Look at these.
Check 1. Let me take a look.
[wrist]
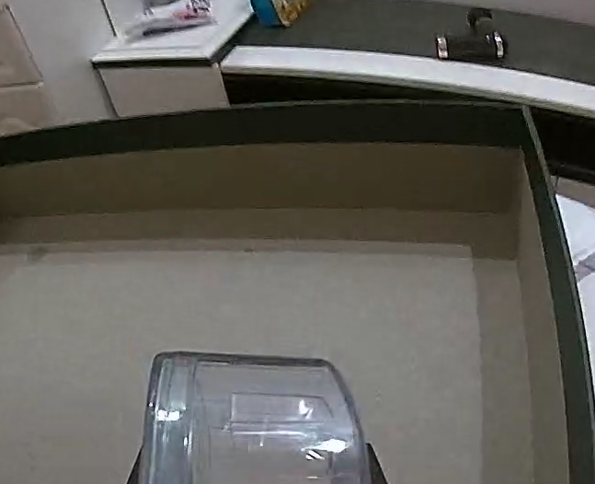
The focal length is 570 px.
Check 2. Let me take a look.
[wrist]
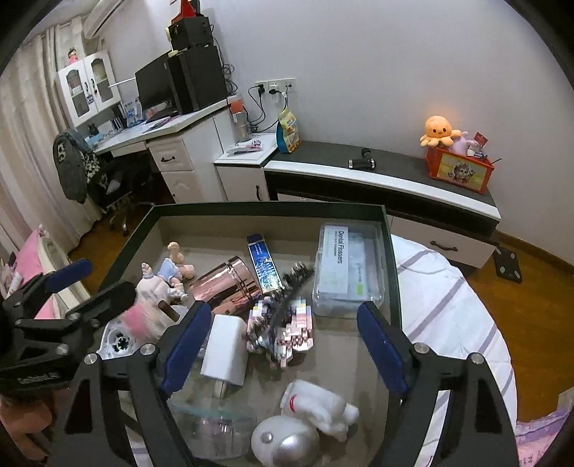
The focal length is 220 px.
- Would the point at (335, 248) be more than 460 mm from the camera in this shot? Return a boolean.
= false
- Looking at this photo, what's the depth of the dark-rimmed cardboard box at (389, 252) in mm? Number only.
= 164
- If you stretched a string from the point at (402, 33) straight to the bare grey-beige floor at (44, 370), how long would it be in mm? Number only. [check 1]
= 1010
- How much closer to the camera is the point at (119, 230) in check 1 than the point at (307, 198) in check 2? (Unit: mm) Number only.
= 792
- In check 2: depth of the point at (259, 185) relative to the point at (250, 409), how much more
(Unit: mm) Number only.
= 981
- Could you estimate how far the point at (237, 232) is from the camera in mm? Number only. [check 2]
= 254
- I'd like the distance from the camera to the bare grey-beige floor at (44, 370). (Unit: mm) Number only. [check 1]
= 214
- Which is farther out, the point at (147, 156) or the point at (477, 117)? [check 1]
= point at (147, 156)
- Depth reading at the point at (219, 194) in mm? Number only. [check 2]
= 1231
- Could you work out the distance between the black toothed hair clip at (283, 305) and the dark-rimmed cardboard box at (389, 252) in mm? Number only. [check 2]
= 96
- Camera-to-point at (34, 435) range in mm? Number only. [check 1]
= 192
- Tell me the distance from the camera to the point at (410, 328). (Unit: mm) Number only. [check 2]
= 165
